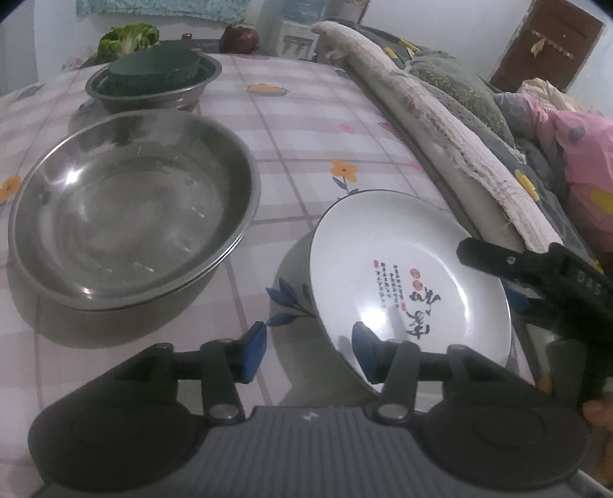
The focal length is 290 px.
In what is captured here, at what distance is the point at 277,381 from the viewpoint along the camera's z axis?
0.157m

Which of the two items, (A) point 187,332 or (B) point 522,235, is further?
(B) point 522,235

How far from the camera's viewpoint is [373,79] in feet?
1.587

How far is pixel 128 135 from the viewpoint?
0.201 m

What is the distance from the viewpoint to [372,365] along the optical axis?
99 mm

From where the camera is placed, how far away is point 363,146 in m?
0.331

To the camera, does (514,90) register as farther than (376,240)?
Yes

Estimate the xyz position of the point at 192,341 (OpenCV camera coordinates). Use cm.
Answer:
(-6.9, 4.9, 15.5)

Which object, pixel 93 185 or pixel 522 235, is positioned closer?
pixel 93 185

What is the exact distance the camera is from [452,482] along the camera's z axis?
0.034m

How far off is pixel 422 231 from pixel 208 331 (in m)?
0.195

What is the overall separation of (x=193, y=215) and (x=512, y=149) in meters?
0.628

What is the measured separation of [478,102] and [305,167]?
0.466 m

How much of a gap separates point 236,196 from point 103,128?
0.150 meters

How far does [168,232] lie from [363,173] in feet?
0.682

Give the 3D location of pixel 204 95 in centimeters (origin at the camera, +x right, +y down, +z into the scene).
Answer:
(-13.7, -21.7, 31.2)

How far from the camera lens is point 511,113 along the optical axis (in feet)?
1.793

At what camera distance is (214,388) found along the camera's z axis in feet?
0.225

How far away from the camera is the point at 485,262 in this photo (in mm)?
153

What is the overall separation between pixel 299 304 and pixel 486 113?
0.577 m

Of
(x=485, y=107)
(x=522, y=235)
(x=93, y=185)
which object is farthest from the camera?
(x=485, y=107)

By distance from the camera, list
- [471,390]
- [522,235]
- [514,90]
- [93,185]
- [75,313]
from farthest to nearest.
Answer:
[514,90]
[522,235]
[93,185]
[75,313]
[471,390]

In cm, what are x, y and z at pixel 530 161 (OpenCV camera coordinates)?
(55.4, -24.4, 52.1)
